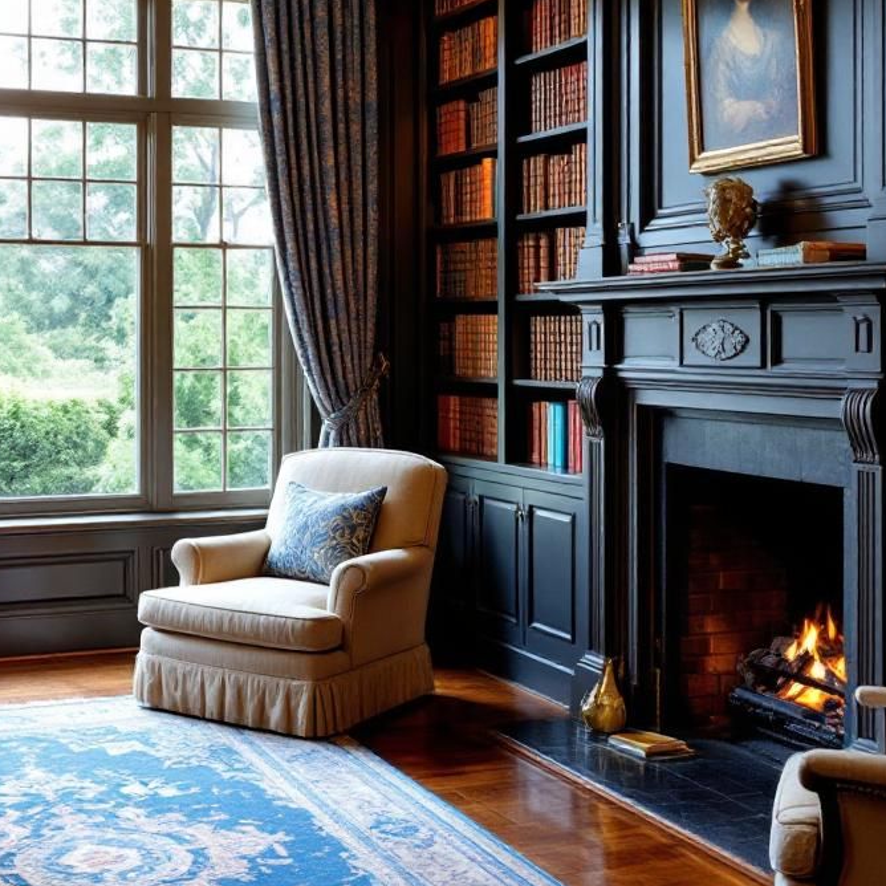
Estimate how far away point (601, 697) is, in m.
4.680
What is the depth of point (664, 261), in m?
4.316
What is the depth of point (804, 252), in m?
3.693
